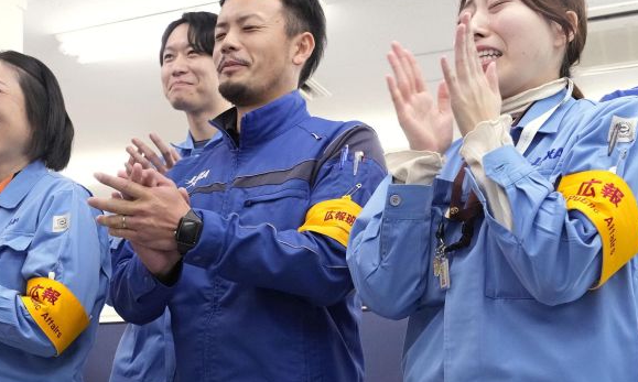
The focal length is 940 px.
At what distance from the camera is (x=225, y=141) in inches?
77.8

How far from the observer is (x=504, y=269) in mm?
1320

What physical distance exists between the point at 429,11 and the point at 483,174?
4.34 m

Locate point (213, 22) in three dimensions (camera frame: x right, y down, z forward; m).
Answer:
(-0.29, -0.46, 2.57)

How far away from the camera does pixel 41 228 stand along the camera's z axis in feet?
6.28

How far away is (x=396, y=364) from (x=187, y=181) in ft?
3.11

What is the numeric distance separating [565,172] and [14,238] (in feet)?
3.74

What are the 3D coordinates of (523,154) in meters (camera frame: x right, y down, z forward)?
(0.31, -0.05, 1.45)

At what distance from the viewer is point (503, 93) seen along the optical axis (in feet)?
5.10

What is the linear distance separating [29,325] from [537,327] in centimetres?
95

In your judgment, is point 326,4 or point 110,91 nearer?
point 326,4

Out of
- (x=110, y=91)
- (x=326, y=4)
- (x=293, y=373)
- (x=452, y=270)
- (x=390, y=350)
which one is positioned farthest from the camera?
(x=110, y=91)

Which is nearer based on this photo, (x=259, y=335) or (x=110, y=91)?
(x=259, y=335)

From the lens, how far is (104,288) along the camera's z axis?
1984mm

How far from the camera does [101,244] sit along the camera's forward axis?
1978mm

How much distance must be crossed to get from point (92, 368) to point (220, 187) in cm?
134

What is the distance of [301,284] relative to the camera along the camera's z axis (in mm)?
1626

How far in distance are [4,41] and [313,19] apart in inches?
123

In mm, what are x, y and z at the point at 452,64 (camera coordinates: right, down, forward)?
(203, -194, 1474)

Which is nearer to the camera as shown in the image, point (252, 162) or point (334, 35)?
point (252, 162)

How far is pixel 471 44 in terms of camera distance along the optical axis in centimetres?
140

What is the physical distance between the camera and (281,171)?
183 cm

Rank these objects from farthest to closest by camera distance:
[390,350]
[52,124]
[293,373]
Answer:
[390,350] > [52,124] > [293,373]
